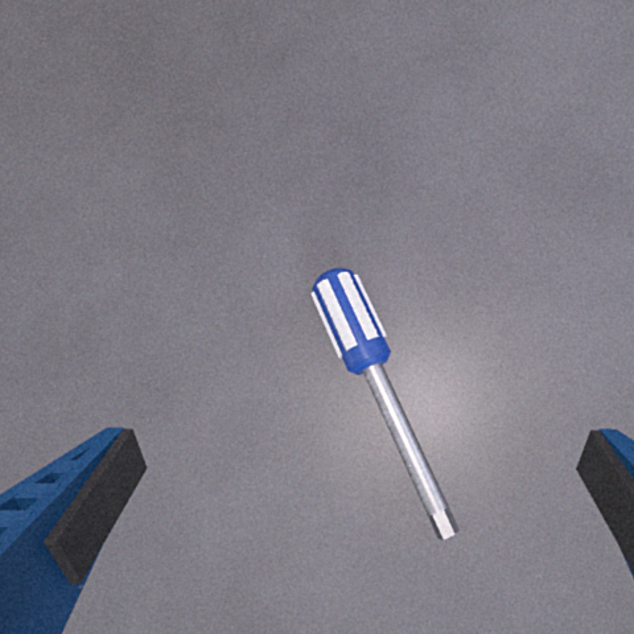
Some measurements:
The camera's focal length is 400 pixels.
Is the screwdriver at 366,357 less than 100 millimeters from the gripper's fingertips? (Y/N) Answer: Y
Is pixel 392,579 less than 200 millimeters from the gripper's fingertips? (Y/N) Answer: Y
Is pixel 580,114 less than 80 millimeters from the gripper's fingertips? (Y/N) Answer: N
